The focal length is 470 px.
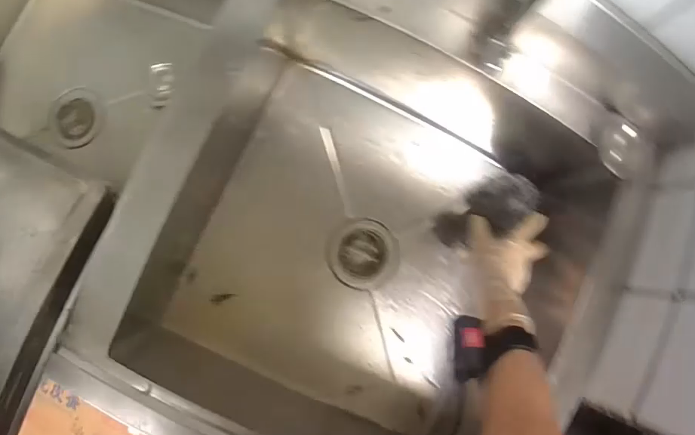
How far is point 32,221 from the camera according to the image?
45.3 centimetres

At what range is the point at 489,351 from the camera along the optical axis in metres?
0.444

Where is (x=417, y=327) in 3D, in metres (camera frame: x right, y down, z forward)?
(0.119, 0.181, 0.751)

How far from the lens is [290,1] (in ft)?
1.730

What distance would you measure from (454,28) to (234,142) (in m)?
0.378

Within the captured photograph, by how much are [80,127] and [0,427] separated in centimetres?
54.8

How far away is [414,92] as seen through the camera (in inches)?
29.02

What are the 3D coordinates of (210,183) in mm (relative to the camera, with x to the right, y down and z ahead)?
(-212, -54, 698)

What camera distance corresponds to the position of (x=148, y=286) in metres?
0.682

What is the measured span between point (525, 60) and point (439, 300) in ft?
1.360

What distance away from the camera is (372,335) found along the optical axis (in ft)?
2.437

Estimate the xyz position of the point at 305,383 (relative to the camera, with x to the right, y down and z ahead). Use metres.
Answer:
(-0.064, 0.270, 0.724)

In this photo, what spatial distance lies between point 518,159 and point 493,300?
33.4cm

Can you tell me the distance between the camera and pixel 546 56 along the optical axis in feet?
1.682

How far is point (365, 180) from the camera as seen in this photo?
0.753 m

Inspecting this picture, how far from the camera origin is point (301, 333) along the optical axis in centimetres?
73.6

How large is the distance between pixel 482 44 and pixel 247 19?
29.0cm
